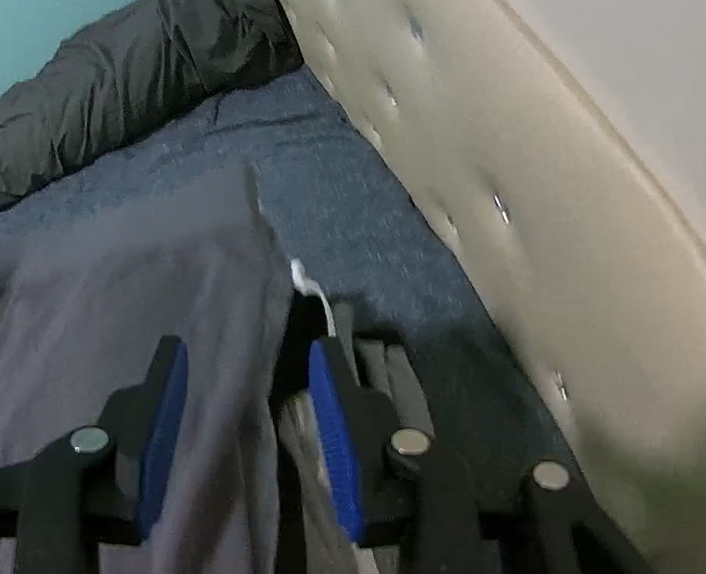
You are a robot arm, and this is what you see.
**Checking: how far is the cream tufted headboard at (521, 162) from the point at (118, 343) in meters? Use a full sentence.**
The direct distance between the cream tufted headboard at (521, 162) and the point at (118, 343) works out to 0.227 metres.

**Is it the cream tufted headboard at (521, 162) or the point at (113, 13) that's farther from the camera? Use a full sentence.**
Out of the cream tufted headboard at (521, 162) and the point at (113, 13), the one further from the camera is the point at (113, 13).

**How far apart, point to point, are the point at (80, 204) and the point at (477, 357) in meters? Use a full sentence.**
The actual distance between the point at (80, 204) and the point at (477, 357) is close to 0.757 metres.

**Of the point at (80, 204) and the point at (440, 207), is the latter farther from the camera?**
no

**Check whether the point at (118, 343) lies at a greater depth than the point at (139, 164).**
no

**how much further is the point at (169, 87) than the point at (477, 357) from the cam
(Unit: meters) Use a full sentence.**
Along the optical axis, the point at (169, 87) is offset behind the point at (477, 357) by 0.395 metres.

